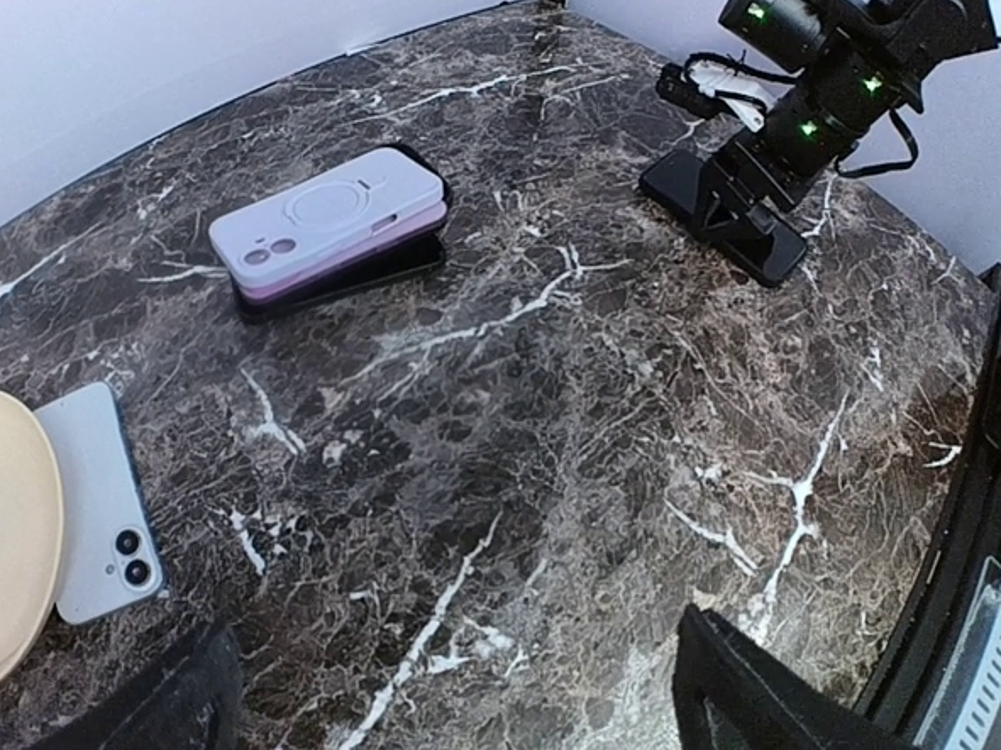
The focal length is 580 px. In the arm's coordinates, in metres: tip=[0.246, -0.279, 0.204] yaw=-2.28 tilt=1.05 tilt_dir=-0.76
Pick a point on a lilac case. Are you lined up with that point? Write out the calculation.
Lilac case: at (332, 210)
Where the gripper would land if lowered vertically: (426, 693)
Offset right in the image: about -0.063 m
Offset up in the image: about 0.275 m
Image right, in the arm's axes = (cos(yaw), sin(yaw)) = (cos(-2.28), sin(-2.28)) = (-0.651, -0.759)
Image up, in the arm's axes = (-sin(yaw), cos(yaw)) = (0.759, -0.651)
Move = offset right * image right + offset up * image up = -0.063 * (-0.651, -0.759) + 0.275 * (0.759, -0.651) = (0.250, -0.131) m
Target = tip + move = (0.246, -0.279) + (0.250, -0.131) = (0.496, -0.410) m
Length of the move = sqrt(0.250^2 + (-0.131)^2) = 0.282 m
Lined up (within 0.02 m)? 0.282 >= 0.02, so no
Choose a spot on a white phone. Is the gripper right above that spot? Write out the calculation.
White phone: at (95, 505)
Where the gripper would land if lowered vertically: (426, 693)
Offset right in the image: about -0.189 m
Offset up in the image: about 0.085 m
Image right, in the arm's axes = (cos(yaw), sin(yaw)) = (cos(-2.28), sin(-2.28)) = (-0.651, -0.759)
Image up, in the arm's axes = (-sin(yaw), cos(yaw)) = (0.759, -0.651)
Move = offset right * image right + offset up * image up = -0.189 * (-0.651, -0.759) + 0.085 * (0.759, -0.651) = (0.188, 0.088) m
Target = tip + move = (0.246, -0.279) + (0.188, 0.088) = (0.434, -0.191) m
Length of the move = sqrt(0.188^2 + 0.088^2) = 0.208 m
Lined up (within 0.02 m)? 0.208 >= 0.02, so no
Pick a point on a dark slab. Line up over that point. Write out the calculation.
Dark slab: at (349, 281)
Where the gripper would land if lowered vertically: (426, 693)
Offset right in the image: about -0.052 m
Offset up in the image: about 0.248 m
Image right, in the arm's axes = (cos(yaw), sin(yaw)) = (cos(-2.28), sin(-2.28)) = (-0.651, -0.759)
Image up, in the arm's axes = (-sin(yaw), cos(yaw)) = (0.759, -0.651)
Move = offset right * image right + offset up * image up = -0.052 * (-0.651, -0.759) + 0.248 * (0.759, -0.651) = (0.222, -0.122) m
Target = tip + move = (0.246, -0.279) + (0.222, -0.122) = (0.468, -0.401) m
Length of the move = sqrt(0.222^2 + (-0.122)^2) = 0.253 m
Lined up before moving (within 0.02 m)? 0.253 >= 0.02, so no
